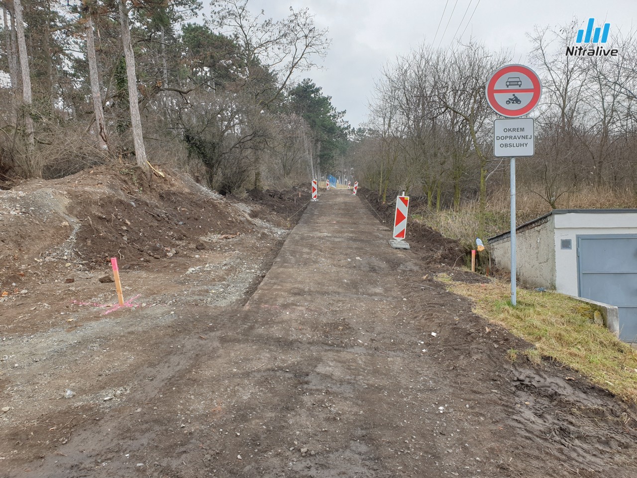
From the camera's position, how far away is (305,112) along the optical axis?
48.2m

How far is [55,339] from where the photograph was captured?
4707mm

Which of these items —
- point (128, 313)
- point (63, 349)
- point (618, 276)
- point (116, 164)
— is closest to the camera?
point (63, 349)

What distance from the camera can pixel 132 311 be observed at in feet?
18.6

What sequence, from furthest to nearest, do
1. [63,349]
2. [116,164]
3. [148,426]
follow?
[116,164]
[63,349]
[148,426]

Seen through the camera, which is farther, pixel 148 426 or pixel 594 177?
pixel 594 177

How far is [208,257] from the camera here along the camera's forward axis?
947cm

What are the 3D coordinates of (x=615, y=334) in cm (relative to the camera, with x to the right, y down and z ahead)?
(367, 118, 479)

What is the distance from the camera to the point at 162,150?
18453mm

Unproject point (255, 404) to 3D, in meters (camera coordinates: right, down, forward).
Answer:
(-0.56, 1.47, 3.45)

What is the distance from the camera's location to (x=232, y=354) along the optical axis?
445 cm

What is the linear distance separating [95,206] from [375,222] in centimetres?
1177

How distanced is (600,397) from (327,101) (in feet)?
172

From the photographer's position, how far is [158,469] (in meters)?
2.63

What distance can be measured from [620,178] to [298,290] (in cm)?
1406

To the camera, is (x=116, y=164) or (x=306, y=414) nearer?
(x=306, y=414)

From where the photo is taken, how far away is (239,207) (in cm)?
1677

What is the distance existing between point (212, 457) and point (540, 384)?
10.3 feet

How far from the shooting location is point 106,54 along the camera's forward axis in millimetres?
19875

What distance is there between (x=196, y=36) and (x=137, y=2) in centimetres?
1469

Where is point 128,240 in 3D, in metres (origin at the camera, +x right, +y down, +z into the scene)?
(-4.52, 0.04, 9.23)

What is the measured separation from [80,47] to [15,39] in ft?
12.6

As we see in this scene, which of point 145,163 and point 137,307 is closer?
point 137,307
